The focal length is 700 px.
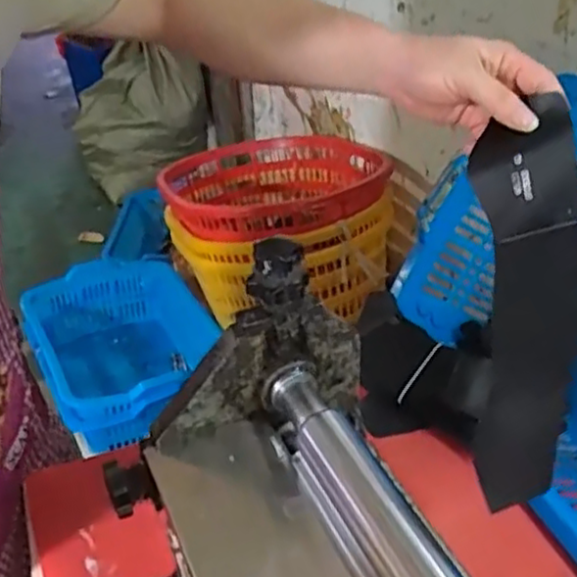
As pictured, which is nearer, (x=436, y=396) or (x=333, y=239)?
(x=436, y=396)

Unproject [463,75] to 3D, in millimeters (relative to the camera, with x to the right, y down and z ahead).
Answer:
(128, -155, 499)

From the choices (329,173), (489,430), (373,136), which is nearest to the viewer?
(489,430)

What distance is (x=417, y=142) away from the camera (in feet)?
4.967

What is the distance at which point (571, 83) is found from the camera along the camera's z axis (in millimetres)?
788

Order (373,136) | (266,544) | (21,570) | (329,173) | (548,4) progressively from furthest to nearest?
(329,173) → (373,136) → (548,4) → (21,570) → (266,544)

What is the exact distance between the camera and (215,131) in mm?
2503

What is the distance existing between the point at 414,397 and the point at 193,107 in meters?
1.939

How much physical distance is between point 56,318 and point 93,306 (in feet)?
0.339

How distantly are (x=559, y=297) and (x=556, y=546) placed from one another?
240mm

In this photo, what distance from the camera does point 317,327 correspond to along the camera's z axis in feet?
1.836

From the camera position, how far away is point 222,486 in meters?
0.525

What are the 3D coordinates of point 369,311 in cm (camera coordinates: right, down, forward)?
(11.3, 3.1, 96.7)

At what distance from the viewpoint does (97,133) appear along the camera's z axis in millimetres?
2796

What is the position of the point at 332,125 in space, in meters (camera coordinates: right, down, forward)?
(0.113, -0.417, 1.765)

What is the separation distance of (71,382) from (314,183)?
0.802 m

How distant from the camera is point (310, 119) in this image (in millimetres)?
1791

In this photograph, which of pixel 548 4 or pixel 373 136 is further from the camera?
pixel 373 136

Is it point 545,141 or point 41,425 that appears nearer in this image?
point 545,141

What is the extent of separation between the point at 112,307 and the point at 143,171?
3.613ft

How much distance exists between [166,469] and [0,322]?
202mm

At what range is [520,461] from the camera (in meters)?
0.574

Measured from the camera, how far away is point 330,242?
133.7 centimetres
